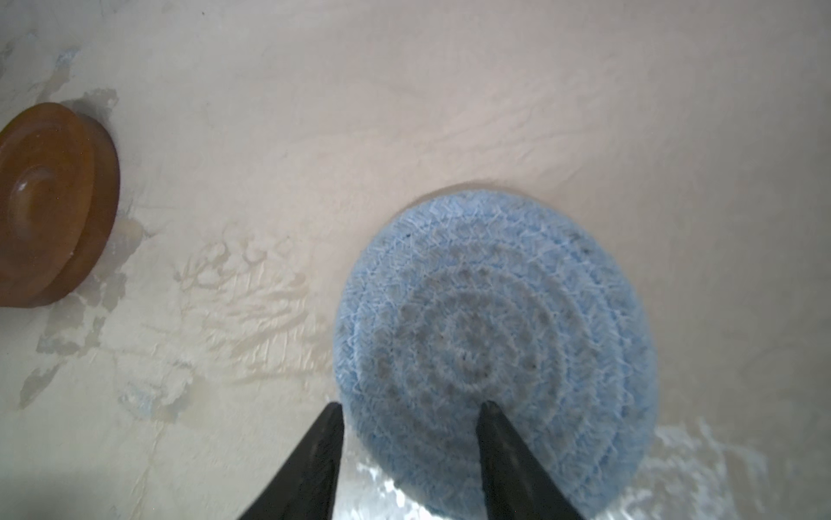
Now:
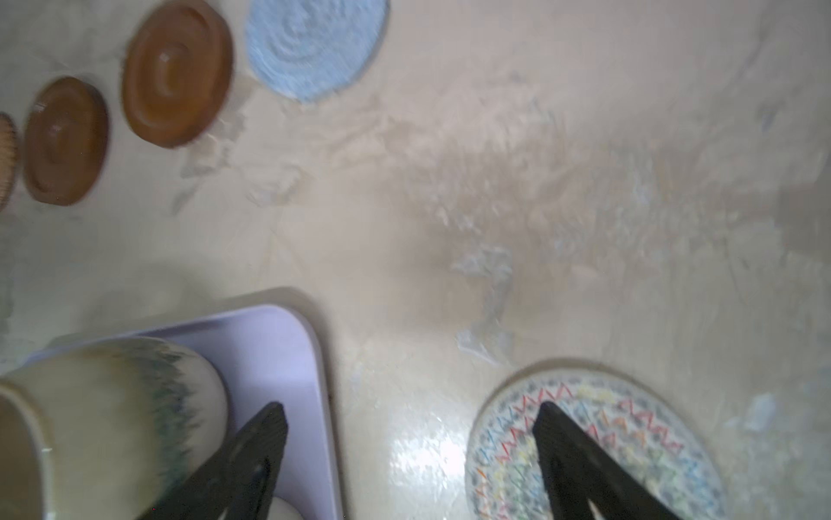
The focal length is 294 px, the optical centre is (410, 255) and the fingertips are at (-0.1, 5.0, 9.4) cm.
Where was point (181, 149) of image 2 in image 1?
[41, 309]
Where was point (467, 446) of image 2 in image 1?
out of view
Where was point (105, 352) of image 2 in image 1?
out of view
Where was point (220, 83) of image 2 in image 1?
[91, 230]
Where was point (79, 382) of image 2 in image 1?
out of view
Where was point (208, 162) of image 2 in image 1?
[74, 336]
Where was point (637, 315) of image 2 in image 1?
out of view
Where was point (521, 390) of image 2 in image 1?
out of view
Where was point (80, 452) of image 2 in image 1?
out of view
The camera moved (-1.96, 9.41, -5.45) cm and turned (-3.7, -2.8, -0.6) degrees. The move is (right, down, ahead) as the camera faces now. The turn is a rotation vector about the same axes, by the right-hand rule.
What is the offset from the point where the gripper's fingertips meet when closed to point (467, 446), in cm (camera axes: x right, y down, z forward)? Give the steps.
Match in image 1: out of view, so can't triangulate
Depth ≈ 15.5 cm
Right of the camera ≈ 3.0 cm
Down from the camera ≈ 9.5 cm
From the fingertips = (right, down, depth) - fingertips = (3.0, 9.5, 15.5) - (-0.1, 5.0, 9.4) = (3.1, 4.5, 6.1) cm
Between the fingers? no
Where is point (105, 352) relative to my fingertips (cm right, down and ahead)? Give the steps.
Match in image 1: out of view, so can't triangulate
Depth ≈ 15.0 cm
Right of the camera ≈ -15.7 cm
Down from the camera ≈ 4.6 cm
From the fingertips = (right, down, depth) - fingertips = (-15.7, 4.6, 15.0) - (-0.1, 5.0, 9.4) = (-15.6, -0.4, 5.6) cm
Between the fingers? no
